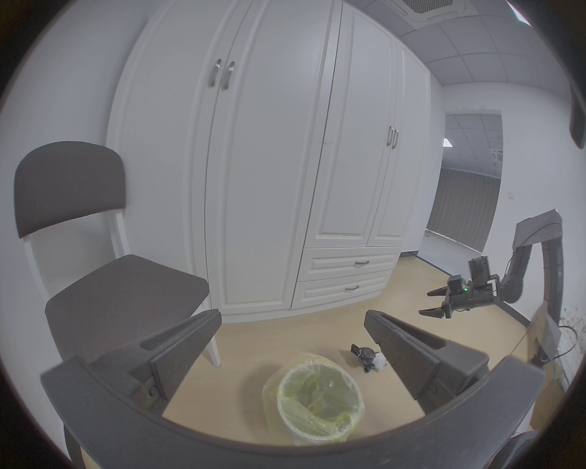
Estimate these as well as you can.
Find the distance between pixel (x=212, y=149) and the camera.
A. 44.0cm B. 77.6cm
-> A. 44.0cm
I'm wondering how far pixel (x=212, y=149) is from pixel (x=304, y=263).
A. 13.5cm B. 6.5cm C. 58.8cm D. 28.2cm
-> C. 58.8cm
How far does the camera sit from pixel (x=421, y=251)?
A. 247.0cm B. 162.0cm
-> A. 247.0cm
